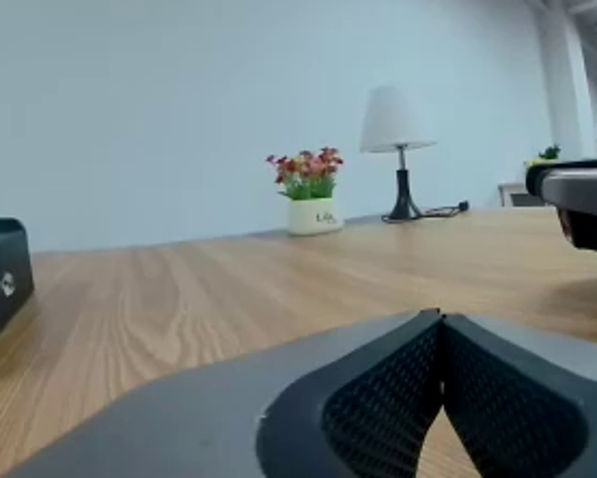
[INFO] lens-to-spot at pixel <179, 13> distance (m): 1.07
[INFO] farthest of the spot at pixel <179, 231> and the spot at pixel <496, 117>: spot at pixel <496, 117>
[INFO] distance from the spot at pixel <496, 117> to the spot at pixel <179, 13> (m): 2.02
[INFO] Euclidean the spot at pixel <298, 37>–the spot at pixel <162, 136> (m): 0.68
